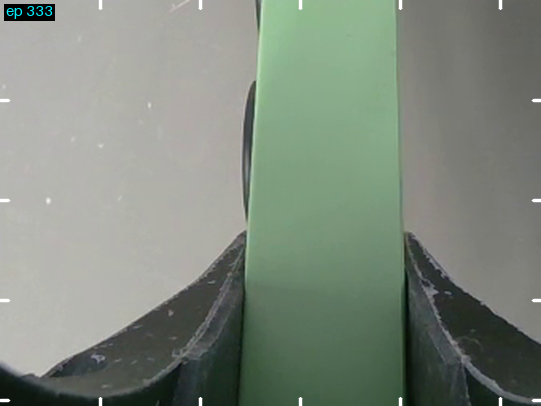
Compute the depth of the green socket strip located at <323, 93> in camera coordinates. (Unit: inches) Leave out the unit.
4.7
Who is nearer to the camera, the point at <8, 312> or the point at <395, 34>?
point at <395, 34>
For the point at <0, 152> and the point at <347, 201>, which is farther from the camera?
point at <0, 152>
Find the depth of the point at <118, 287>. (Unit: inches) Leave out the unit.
11.7
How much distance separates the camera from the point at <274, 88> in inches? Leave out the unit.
4.7
